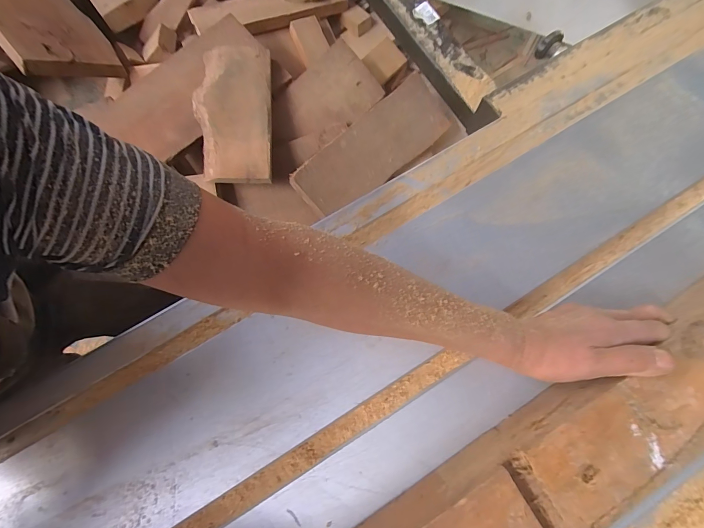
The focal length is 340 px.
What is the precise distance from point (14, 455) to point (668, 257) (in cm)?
77.4

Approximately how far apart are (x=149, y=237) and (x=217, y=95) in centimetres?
107.0

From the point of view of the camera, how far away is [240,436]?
0.37 m

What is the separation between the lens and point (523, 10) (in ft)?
3.60

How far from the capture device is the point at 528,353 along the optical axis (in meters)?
0.33

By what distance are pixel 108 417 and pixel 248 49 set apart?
1.13m

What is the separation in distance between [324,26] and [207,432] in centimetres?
154.6

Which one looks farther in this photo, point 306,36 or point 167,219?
point 306,36

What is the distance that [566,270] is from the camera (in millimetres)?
420

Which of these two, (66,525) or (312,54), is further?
(312,54)

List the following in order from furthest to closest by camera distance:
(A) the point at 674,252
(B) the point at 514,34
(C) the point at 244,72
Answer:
1. (B) the point at 514,34
2. (C) the point at 244,72
3. (A) the point at 674,252

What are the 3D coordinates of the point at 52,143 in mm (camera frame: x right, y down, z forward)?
(-161, -64, 184)

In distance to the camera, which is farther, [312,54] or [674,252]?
[312,54]

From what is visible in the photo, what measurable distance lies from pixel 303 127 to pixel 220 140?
32.6 cm

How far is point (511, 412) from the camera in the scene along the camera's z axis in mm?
369

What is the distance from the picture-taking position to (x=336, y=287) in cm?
27.3

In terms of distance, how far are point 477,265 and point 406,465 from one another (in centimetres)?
23.7

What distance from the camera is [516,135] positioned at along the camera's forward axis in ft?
1.48

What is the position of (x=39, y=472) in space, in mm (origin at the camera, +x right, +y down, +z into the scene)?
(-329, 219, 360)

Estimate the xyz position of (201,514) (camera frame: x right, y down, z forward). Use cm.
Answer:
(-15.5, 25.8, 35.4)

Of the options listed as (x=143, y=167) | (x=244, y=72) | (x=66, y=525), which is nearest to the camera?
(x=143, y=167)

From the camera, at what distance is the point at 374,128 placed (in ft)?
4.41

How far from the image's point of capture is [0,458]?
0.36 meters
